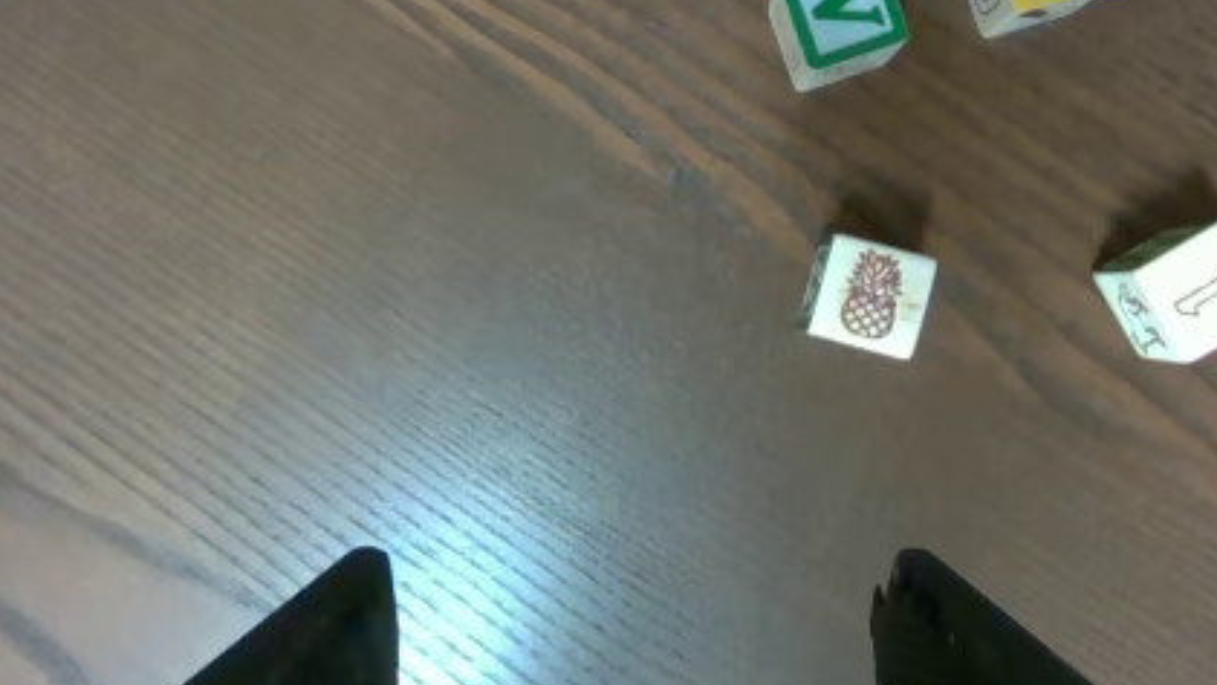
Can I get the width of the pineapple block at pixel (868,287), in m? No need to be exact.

0.03

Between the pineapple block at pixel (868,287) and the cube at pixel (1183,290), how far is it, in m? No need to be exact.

0.09

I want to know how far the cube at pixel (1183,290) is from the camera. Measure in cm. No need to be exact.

26

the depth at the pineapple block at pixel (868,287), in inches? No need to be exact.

10

